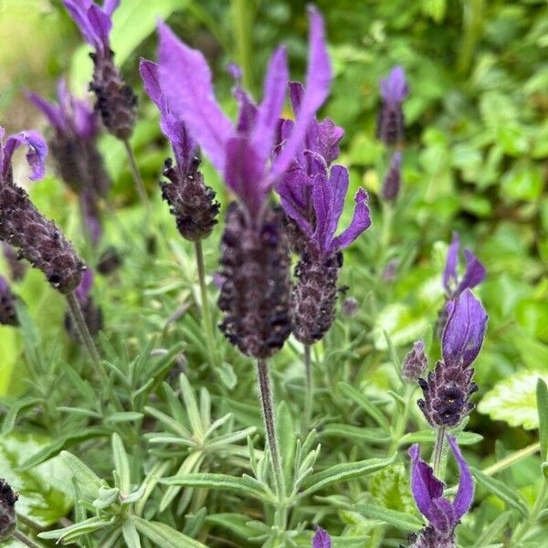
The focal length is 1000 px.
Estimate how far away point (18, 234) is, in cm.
20.9
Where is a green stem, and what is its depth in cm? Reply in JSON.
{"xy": [271, 433], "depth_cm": 19.0}
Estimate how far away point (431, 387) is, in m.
0.200
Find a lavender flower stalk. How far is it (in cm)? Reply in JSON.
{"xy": [250, 184], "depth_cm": 15.0}
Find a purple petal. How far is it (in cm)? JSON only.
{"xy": [311, 91], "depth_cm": 14.7}
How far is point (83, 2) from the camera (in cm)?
22.7
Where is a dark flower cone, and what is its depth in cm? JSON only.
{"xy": [255, 282], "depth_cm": 16.1}
